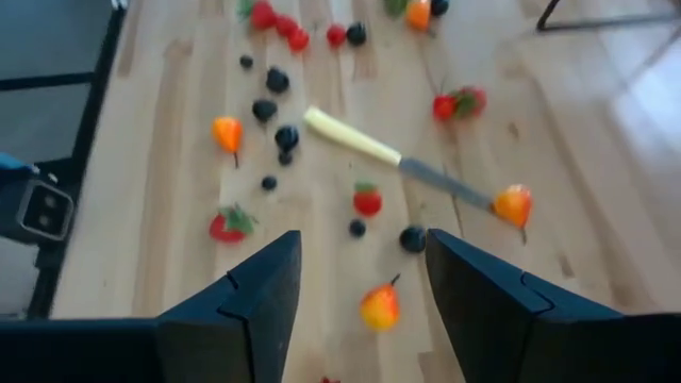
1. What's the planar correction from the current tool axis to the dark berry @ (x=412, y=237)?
right: 5.2 centimetres / down: 8.5 centimetres
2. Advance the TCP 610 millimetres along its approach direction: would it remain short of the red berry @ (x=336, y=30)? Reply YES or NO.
NO
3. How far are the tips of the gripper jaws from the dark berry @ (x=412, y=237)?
approximately 19.2 centimetres
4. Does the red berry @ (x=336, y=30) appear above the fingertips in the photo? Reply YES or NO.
YES
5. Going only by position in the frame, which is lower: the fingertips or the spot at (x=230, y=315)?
the spot at (x=230, y=315)
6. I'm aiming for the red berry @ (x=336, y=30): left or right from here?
left
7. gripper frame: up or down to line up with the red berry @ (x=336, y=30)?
up
